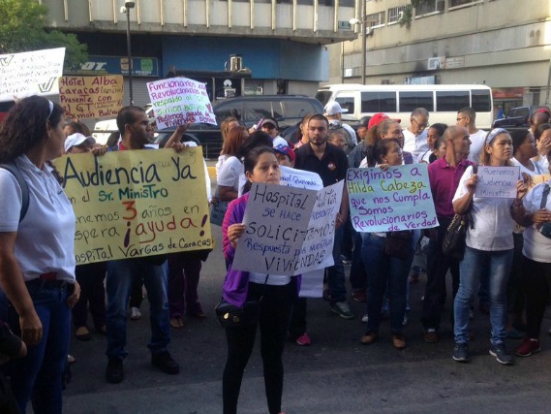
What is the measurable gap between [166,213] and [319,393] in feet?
5.25

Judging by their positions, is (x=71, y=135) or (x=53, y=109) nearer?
(x=53, y=109)

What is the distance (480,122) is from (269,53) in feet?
41.5

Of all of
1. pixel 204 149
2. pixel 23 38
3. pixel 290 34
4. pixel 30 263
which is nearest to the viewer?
pixel 30 263

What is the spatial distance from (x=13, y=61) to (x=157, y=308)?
3844mm

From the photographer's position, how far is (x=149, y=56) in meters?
32.3

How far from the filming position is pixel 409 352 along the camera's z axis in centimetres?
482

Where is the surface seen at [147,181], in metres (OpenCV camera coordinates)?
(-0.86, -0.17, 4.02)

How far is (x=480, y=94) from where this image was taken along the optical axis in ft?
86.5

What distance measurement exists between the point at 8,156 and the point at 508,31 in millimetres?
41878

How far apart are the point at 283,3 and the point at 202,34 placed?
4.66 metres

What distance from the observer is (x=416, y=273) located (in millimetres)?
6661

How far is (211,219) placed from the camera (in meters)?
5.55

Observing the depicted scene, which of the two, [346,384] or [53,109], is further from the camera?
[346,384]

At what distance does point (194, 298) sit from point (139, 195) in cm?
169

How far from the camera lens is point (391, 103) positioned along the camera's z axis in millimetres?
25397

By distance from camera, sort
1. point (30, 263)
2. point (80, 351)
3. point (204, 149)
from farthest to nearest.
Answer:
point (204, 149), point (80, 351), point (30, 263)

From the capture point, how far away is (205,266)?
7.16 metres

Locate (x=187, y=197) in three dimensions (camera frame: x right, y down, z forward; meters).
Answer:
(-0.61, -0.07, 4.12)

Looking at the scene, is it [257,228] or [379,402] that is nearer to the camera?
[257,228]

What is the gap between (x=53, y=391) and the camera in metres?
3.00

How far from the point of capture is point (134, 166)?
3.98 meters

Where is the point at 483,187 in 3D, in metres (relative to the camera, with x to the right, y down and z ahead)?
(1.50, -0.14, 4.34)
